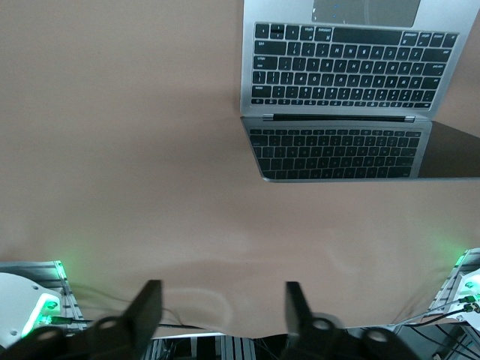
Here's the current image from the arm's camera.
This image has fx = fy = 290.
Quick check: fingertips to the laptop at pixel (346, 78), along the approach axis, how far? 251 millimetres.
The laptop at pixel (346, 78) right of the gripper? Yes.
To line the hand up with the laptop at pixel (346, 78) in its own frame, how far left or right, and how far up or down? 153 millimetres to the right, then 185 millimetres up.
